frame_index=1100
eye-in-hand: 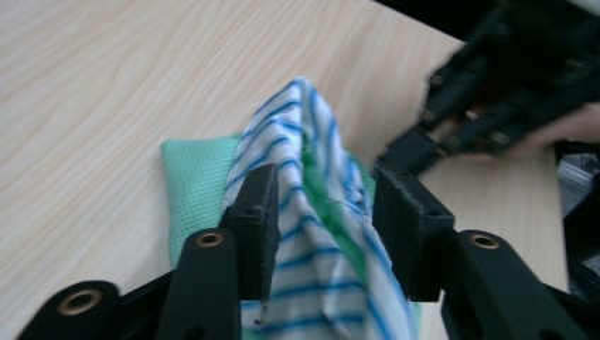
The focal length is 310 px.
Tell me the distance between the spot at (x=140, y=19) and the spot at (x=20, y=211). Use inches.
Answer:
~7.3 in
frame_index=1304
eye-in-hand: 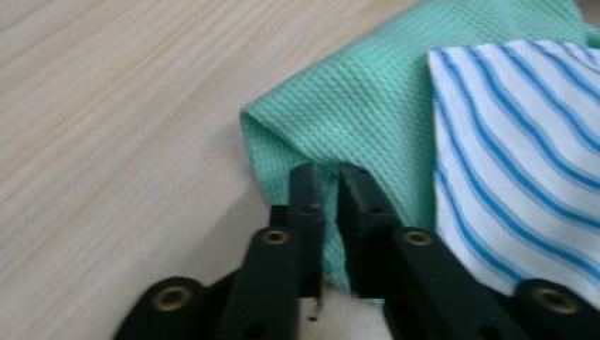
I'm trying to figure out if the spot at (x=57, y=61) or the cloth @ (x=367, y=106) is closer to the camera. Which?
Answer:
The cloth @ (x=367, y=106) is nearer the lens.
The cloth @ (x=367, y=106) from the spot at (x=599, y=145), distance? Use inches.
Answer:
It comes to 3.3 in.
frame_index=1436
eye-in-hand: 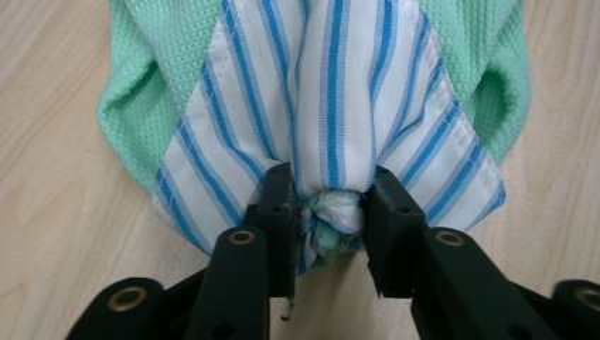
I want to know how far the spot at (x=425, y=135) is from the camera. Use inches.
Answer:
Close to 4.0 in.
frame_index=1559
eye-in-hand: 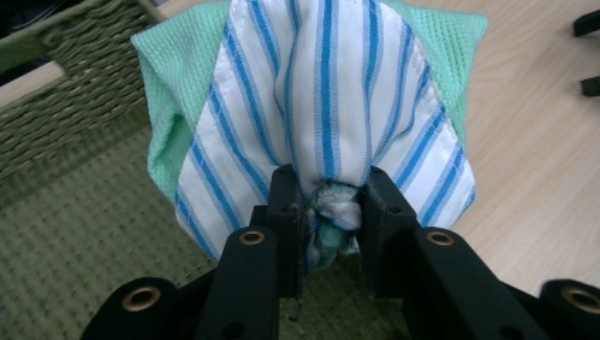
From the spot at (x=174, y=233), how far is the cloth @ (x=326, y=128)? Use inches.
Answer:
I'd say 9.3 in.
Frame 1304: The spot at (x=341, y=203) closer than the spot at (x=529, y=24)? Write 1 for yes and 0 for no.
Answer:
1
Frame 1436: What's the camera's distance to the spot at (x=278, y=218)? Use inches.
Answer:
I'd estimate 2.9 in.
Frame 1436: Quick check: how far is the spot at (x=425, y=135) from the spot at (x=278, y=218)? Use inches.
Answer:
2.3 in
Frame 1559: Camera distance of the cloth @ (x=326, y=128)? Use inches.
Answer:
Depth: 3.4 in.
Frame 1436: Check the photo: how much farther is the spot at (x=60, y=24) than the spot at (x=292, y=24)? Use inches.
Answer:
My estimate is 1.6 in.
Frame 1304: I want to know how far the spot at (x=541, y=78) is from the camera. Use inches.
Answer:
Somewhere near 4.4 in.
